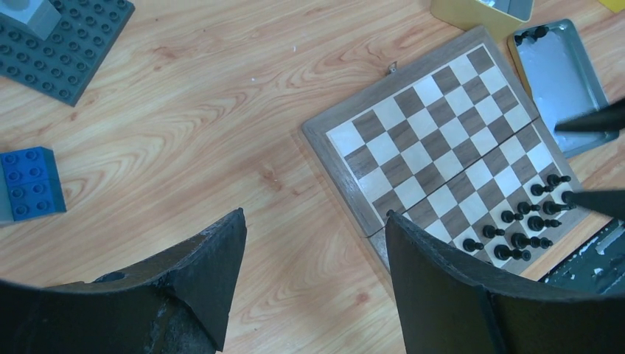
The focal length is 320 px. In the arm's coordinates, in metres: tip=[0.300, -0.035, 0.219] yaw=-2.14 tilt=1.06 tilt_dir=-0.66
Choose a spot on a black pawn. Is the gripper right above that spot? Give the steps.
Black pawn: pixel (476, 245)
Where the gripper would land: (282, 226)
Error right in the picture: about 0.215 m
Error up in the picture: about -0.019 m
Picture right, in the arm's axes = (cos(yaw), sin(yaw)) = (cos(-2.14), sin(-2.14)) = (-0.539, -0.842)
Picture up, in the arm's axes = (-sin(yaw), cos(yaw)) = (0.842, -0.539)
Move = error right * picture right + error up * picture up = 0.215 * (-0.539, -0.842) + (-0.019) * (0.842, -0.539) = (-0.132, -0.171) m
Goal = tip + move = (0.300, -0.035) + (-0.132, -0.171) = (0.168, -0.206) m
Length of the move = sqrt((-0.132)^2 + (-0.171)^2) = 0.216 m
Lined up (within 0.02 m)? 0.216 >= 0.02, so no
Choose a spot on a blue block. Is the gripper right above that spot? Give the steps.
Blue block: pixel (29, 165)
Where the gripper would land: (282, 226)
Error right in the picture: about -0.238 m
Error up in the picture: about 0.051 m
Picture right, in the arm's axes = (cos(yaw), sin(yaw)) = (cos(-2.14), sin(-2.14)) = (-0.539, -0.842)
Picture up, in the arm's axes = (-sin(yaw), cos(yaw)) = (0.842, -0.539)
Move = error right * picture right + error up * picture up = -0.238 * (-0.539, -0.842) + 0.051 * (0.842, -0.539) = (0.171, 0.173) m
Goal = tip + move = (0.300, -0.035) + (0.171, 0.173) = (0.471, 0.138) m
Length of the move = sqrt(0.171^2 + 0.173^2) = 0.243 m
Lined up (within 0.02 m)? 0.243 >= 0.02, so no
